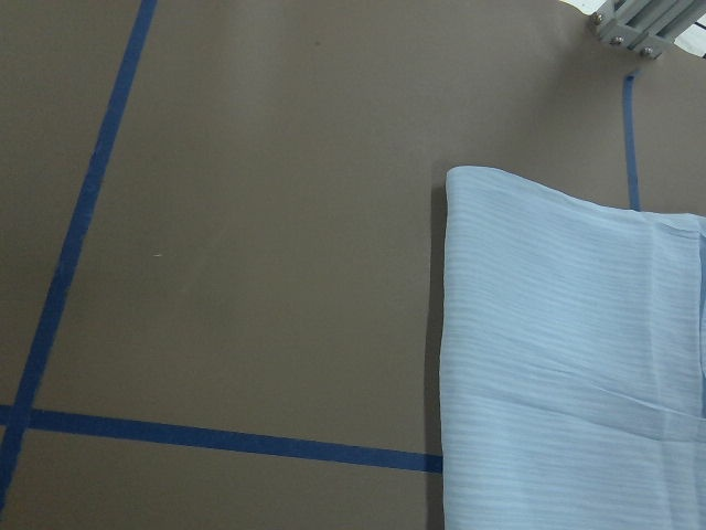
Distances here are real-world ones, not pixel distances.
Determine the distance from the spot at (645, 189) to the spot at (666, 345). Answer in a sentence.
The direct distance between the spot at (645, 189) and the spot at (666, 345) works out to 12.9 cm.
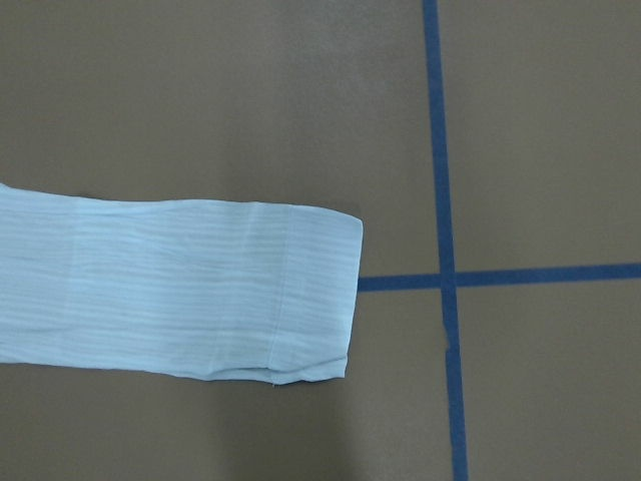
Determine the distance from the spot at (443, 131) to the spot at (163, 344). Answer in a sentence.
The direct distance between the spot at (443, 131) and the spot at (163, 344) works out to 24.1 cm.
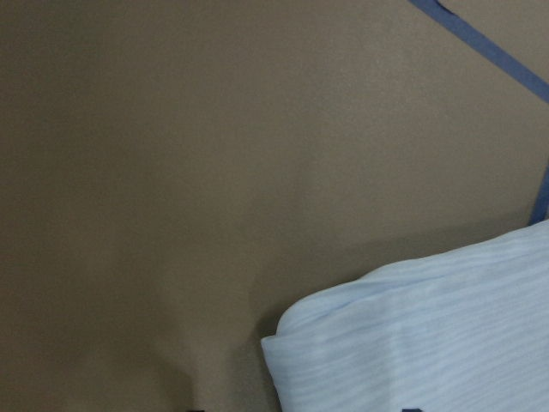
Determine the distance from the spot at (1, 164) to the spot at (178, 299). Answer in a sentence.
The direct distance between the spot at (1, 164) and the spot at (178, 299) works out to 7.7 cm.
